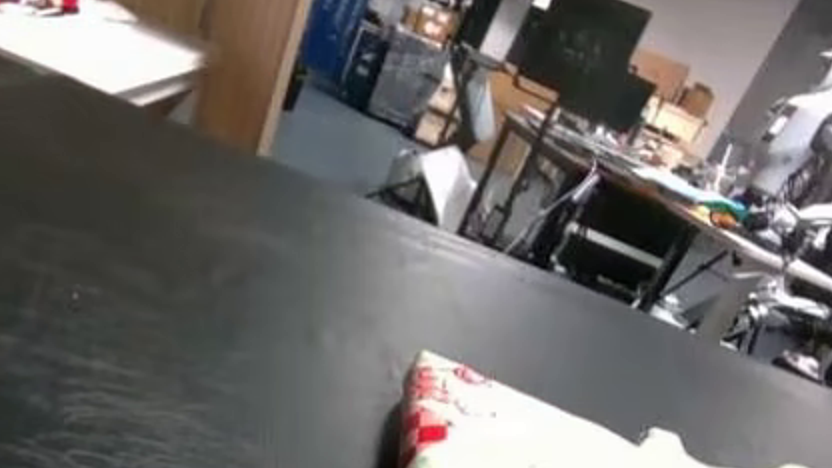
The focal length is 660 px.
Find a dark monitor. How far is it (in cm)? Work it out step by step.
Position in the image: (591, 29)
Edges: (540, 23), (626, 66)
Apparent span = sqrt((626 - 540)^2 + (66 - 23)^2) = 96 px
Physical span ≈ 31.5 cm
Depth = focal length * physical span / apparent span = 660 * 31.5 / 96 = 216.6 cm
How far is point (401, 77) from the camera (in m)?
5.932
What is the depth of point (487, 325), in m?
0.457
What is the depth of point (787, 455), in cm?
47.0
